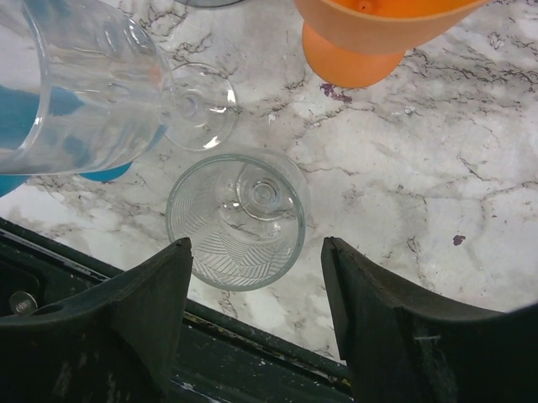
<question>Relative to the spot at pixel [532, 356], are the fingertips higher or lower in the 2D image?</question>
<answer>In the 2D image, the fingertips appear higher than the spot at pixel [532, 356].</answer>
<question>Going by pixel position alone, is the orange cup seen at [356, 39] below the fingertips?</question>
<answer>No.</answer>
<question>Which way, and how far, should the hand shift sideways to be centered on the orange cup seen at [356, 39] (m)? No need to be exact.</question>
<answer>0.03 metres to the right, roughly.</answer>
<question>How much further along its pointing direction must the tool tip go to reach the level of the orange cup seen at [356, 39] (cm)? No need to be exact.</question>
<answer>Approximately 3 centimetres.</answer>
